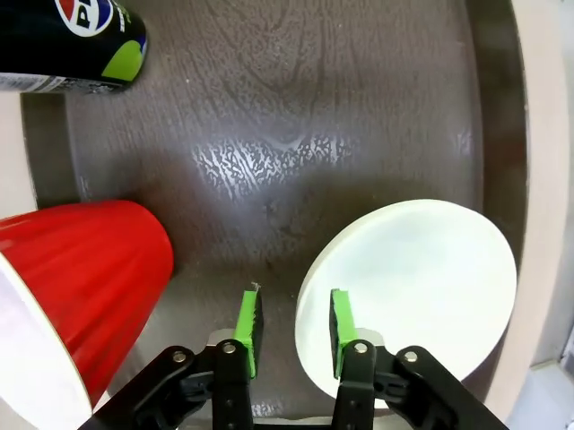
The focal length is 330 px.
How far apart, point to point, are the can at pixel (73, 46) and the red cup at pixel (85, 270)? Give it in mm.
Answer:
84
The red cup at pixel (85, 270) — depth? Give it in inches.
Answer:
3.7
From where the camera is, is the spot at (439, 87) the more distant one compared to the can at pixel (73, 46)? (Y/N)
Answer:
Y
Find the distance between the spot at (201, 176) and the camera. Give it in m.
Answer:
0.170
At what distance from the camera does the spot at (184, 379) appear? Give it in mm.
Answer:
87
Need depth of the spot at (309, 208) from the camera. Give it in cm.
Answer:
17.5
